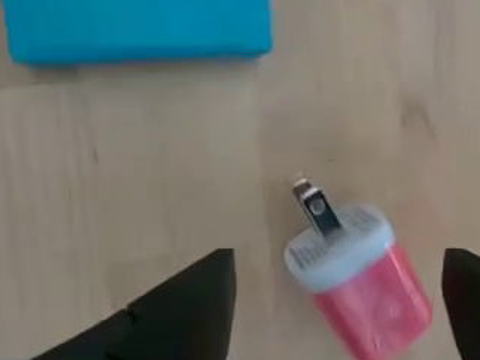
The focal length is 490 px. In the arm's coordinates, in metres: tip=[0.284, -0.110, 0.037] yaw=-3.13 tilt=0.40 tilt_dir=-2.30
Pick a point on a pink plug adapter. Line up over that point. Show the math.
Pink plug adapter: pixel (357, 284)
Where the gripper would land: (304, 251)
Offset right in the image ≈ 0.011 m
Offset up in the image ≈ -0.008 m
Image right, in the arm's axes = (cos(yaw), sin(yaw)) = (cos(-3.13), sin(-3.13)) = (-1.000, -0.012)
Image up, in the arm's axes = (-sin(yaw), cos(yaw)) = (0.012, -1.000)
Move = offset right × image right + offset up × image up = 0.011 × (-1.000, -0.012) + (-0.008) × (0.012, -1.000) = (-0.011, 0.008) m
New position = tip + move = (0.284, -0.110) + (-0.011, 0.008) = (0.273, -0.102) m
Length of the move = √((-0.011)² + 0.008²) = 0.014 m
Already lined up (within 0.02 m)? 0.014 < 0.02, so yes
